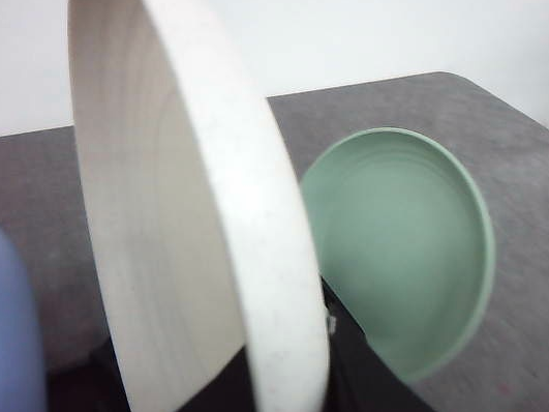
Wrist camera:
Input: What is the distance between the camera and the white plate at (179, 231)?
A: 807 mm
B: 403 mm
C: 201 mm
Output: C
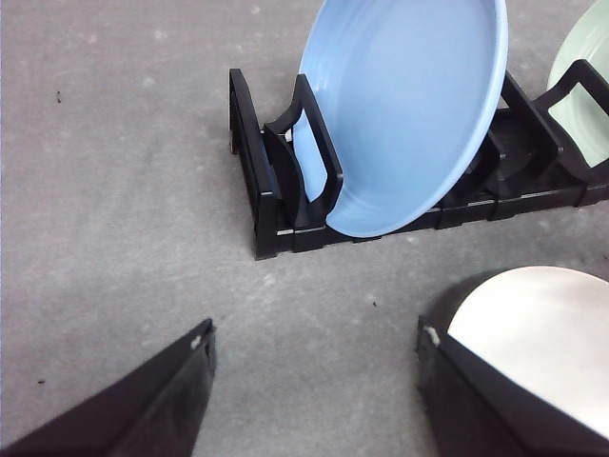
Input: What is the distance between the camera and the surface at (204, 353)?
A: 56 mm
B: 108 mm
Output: B
